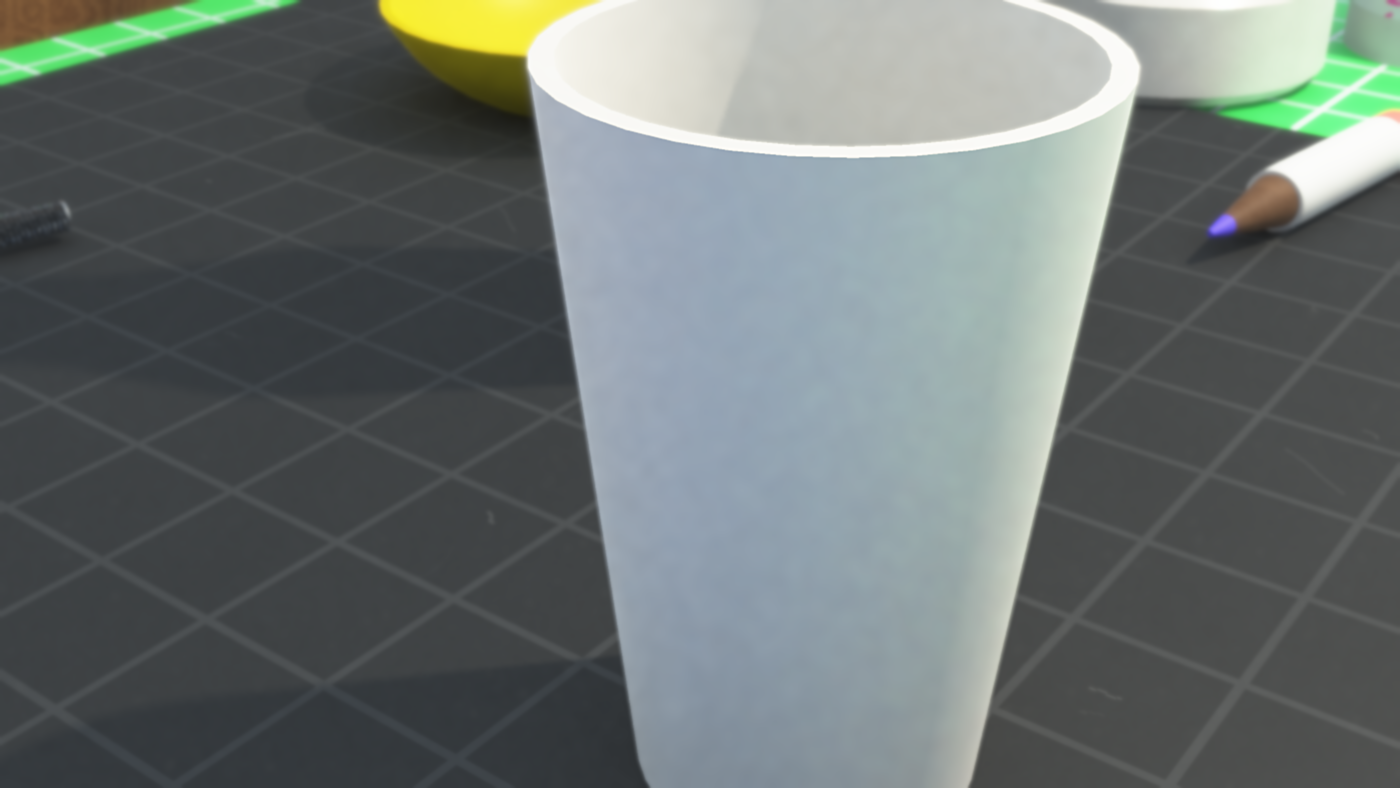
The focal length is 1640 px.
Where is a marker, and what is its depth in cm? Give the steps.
Position in the image: (1316, 178)
Endpoints: (1295, 156), (1322, 210)
Span in pixels = √((1322 - 1295)² + (210 - 156)²) = 60 px
Actual span ≈ 1.5 cm
Distance = focal length · actual span / span in pixels = 1640 · 1.5 / 60 = 41.0 cm
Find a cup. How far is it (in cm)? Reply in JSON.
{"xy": [822, 355], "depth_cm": 17.5}
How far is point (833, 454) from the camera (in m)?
0.182
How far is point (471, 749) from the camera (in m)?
0.241
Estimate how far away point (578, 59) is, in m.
0.204
